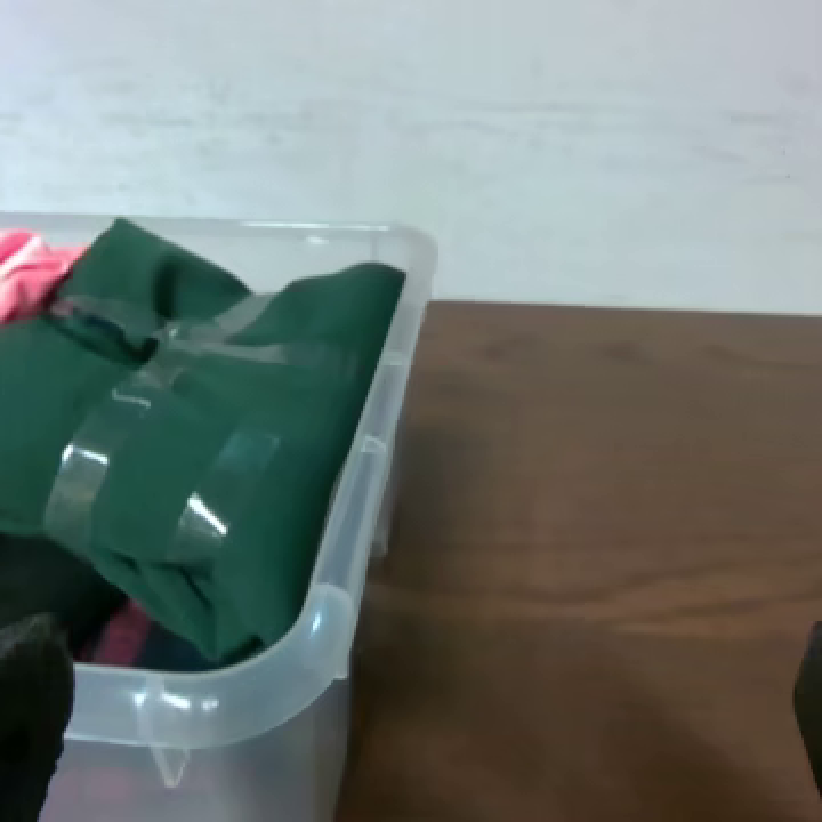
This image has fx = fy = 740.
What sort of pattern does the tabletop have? It has a brown wood-grain pattern with darker and lighter streaks.
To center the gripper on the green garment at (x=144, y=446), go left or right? left
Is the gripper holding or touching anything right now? No, it doesn't appear to be holding anything; its dark tips are apart at the left and right edges.
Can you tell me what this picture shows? A translucent plastic bin holding taped-up bundles of fabric, mostly dark green with some pink, sits on a brown wood-look surface in front of a whitish wall, with dark gripper tips at the edges.
